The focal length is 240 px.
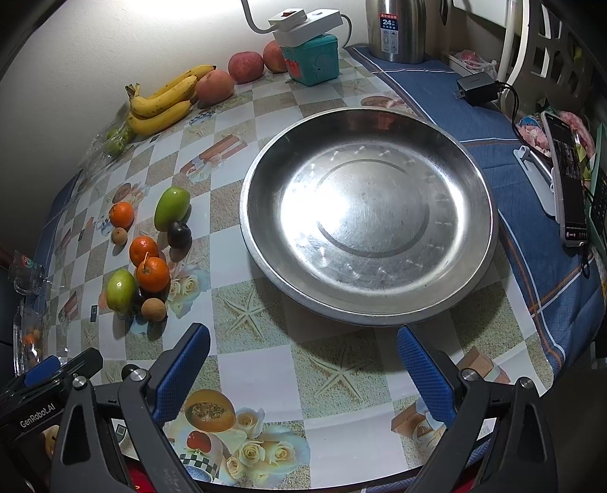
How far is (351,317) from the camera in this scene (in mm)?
145

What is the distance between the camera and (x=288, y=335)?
17.8 cm

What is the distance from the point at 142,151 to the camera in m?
0.357

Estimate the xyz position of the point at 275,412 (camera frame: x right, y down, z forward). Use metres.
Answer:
(-0.021, 0.127, 0.147)

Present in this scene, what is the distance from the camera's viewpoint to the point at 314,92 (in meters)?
0.320

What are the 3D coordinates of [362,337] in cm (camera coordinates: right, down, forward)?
(4.6, 6.9, 16.7)

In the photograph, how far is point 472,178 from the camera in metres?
0.181

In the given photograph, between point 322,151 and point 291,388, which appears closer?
point 291,388

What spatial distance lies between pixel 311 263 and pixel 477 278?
0.449 feet

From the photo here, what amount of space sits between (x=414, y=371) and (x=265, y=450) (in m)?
0.135

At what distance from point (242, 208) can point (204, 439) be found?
0.687ft

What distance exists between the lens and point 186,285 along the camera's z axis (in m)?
0.215

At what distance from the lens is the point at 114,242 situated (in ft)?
0.811

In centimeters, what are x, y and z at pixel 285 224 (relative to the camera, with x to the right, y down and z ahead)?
(-1.7, -2.0, 21.9)

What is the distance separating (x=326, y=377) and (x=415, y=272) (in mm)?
110

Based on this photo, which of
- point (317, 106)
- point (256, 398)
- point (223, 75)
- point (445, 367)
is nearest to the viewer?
point (445, 367)

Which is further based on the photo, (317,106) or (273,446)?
(317,106)

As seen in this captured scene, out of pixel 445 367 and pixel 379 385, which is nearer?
pixel 445 367

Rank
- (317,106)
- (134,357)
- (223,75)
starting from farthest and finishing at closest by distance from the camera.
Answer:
1. (223,75)
2. (317,106)
3. (134,357)

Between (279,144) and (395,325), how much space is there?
20.4 centimetres

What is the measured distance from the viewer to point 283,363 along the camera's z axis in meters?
0.167

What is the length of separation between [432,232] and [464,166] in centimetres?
8.3

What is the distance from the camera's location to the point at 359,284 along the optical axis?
0.608ft
